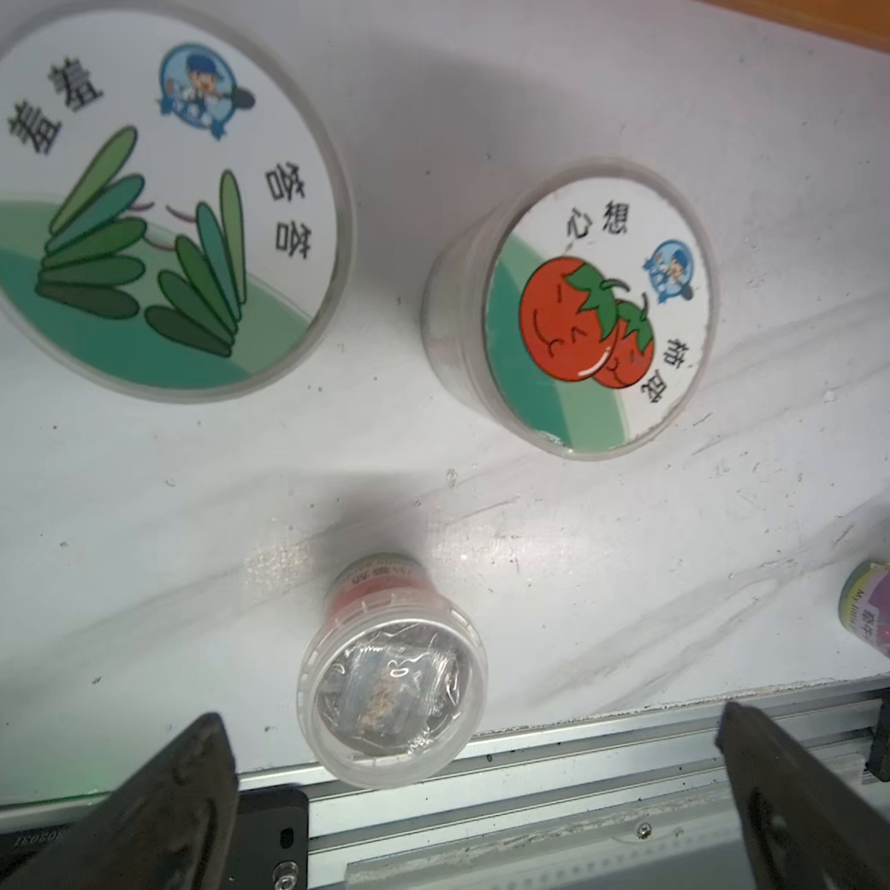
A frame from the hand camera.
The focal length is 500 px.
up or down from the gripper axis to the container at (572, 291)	up
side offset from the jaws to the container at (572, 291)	31 millimeters right
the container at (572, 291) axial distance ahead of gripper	87 millimeters
